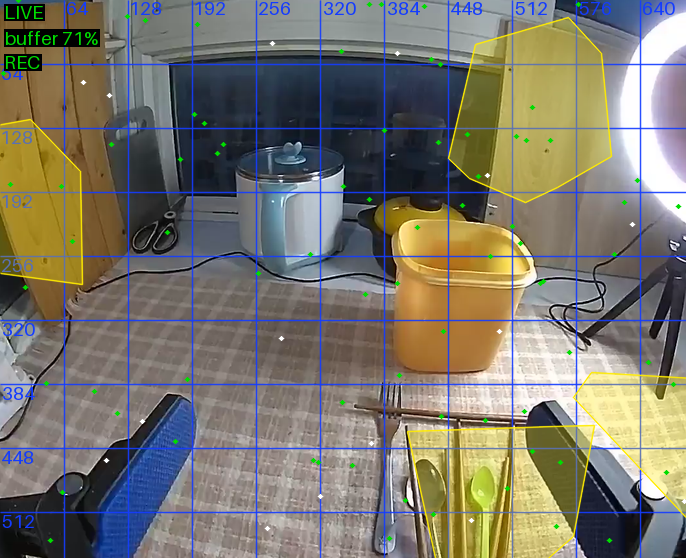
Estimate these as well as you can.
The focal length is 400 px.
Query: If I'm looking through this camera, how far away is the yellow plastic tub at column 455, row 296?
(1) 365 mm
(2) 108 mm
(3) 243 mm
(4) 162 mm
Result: (1) 365 mm
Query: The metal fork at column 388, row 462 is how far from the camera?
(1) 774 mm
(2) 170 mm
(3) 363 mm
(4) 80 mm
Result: (3) 363 mm
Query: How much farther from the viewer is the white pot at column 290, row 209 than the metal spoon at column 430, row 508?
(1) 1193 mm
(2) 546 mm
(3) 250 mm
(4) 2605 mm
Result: (3) 250 mm
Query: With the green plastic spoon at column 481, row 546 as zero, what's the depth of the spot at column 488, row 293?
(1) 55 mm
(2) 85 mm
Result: (2) 85 mm
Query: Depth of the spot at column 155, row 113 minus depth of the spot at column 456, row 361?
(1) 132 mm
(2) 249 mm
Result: (2) 249 mm
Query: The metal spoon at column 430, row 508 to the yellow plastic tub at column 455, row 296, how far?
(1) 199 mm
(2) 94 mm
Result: (1) 199 mm
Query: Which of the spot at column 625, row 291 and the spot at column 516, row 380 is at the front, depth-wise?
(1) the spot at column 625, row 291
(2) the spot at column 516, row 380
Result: (2) the spot at column 516, row 380
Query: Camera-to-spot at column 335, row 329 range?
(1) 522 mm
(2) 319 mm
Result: (1) 522 mm
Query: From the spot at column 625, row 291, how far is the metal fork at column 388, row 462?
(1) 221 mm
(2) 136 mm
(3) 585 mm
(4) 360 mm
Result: (3) 585 mm
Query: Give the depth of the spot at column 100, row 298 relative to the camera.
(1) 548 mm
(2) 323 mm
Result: (1) 548 mm
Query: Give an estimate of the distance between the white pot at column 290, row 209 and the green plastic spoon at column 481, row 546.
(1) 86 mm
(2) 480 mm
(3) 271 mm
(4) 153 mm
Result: (2) 480 mm
